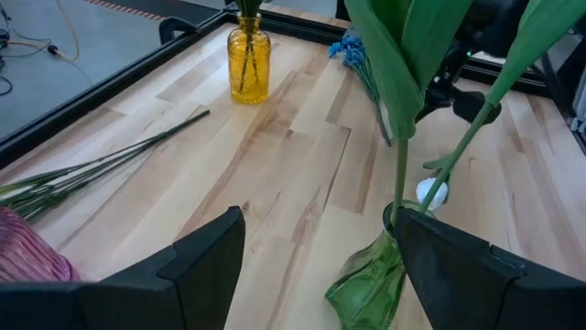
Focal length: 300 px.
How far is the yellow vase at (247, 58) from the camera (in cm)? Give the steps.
True size ≈ 6.0 cm
Edges: (229, 58), (269, 58)
Size in the image = 269 - 229 = 40 px
Depth = focal length * true size / size in the image = 300 * 6.0 / 40 = 45.0 cm
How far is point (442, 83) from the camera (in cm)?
37.0
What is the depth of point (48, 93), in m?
1.80
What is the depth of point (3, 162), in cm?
33.6
